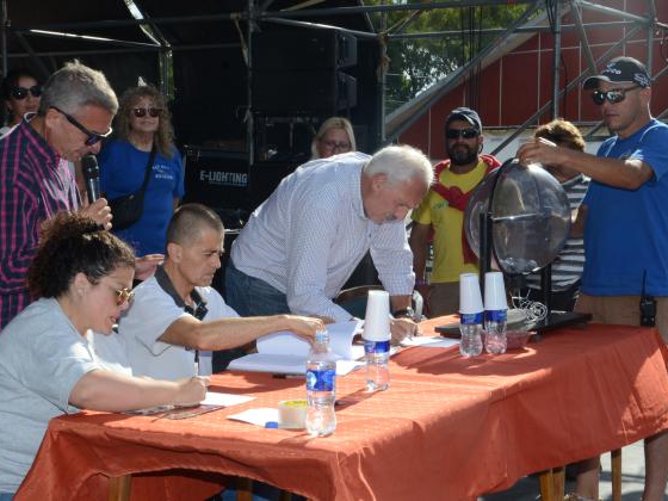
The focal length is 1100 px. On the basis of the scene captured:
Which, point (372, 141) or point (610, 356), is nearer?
point (610, 356)

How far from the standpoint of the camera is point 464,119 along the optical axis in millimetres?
5729

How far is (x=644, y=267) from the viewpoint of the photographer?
4.19 m

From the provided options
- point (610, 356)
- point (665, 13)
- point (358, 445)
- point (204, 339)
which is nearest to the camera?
point (358, 445)

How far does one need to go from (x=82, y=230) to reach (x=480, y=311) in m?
1.41

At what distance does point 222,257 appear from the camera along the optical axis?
24.0 ft

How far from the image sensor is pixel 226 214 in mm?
8079

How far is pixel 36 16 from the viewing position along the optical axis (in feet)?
31.9

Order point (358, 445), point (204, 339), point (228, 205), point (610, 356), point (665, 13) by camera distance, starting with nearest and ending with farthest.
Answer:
point (358, 445)
point (204, 339)
point (610, 356)
point (228, 205)
point (665, 13)

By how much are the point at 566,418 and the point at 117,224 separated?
262 centimetres

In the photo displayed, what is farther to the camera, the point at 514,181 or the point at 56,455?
the point at 514,181

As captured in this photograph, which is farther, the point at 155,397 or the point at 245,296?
the point at 245,296

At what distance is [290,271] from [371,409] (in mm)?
1180

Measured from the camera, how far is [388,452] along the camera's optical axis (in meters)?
2.32

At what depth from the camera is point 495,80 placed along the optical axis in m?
24.3

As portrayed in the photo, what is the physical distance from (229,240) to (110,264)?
4737mm

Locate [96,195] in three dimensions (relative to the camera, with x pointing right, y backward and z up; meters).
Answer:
(-0.78, -3.57, 0.18)

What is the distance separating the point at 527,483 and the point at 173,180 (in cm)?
222

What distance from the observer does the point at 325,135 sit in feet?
19.9

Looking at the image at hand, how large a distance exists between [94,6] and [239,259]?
20.7ft

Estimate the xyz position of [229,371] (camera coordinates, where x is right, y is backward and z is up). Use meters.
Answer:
(-0.30, -3.17, -0.35)

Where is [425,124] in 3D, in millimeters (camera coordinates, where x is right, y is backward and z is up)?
(2065, -25021, 2851)

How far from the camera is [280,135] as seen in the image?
7.84 metres
